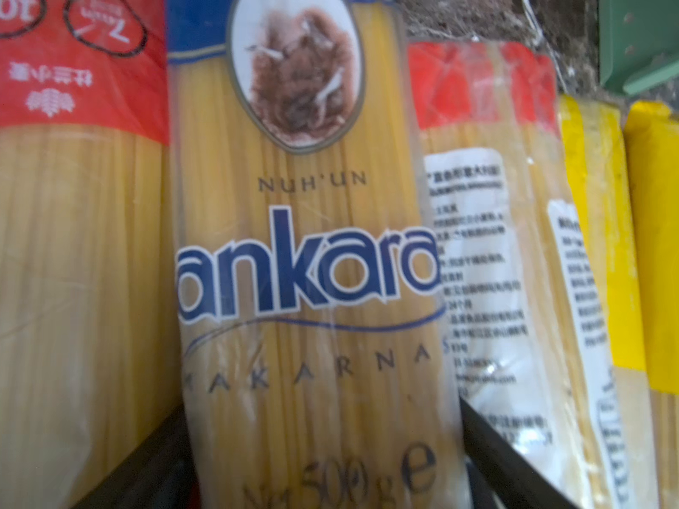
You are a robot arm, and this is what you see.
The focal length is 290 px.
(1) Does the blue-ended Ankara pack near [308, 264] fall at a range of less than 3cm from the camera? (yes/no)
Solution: No.
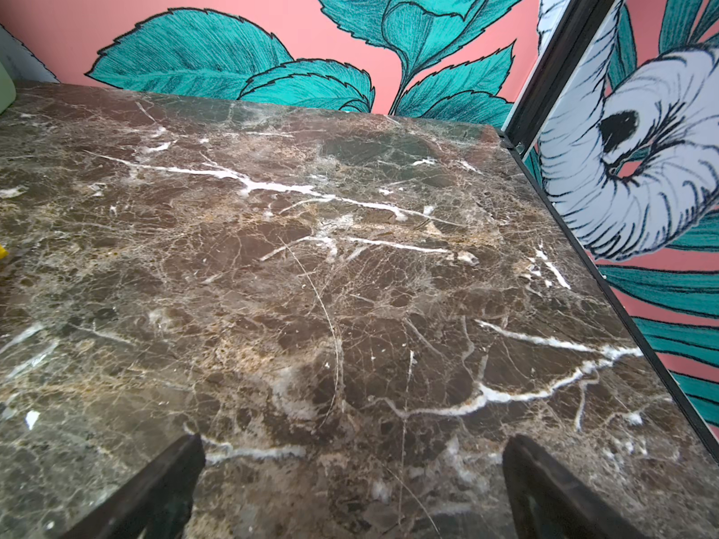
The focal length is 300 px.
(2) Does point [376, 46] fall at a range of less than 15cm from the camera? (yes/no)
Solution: No.
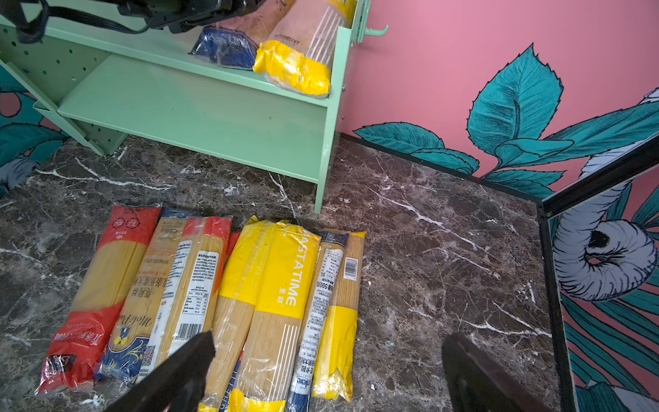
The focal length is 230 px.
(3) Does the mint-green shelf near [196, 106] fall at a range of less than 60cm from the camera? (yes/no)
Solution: Yes.
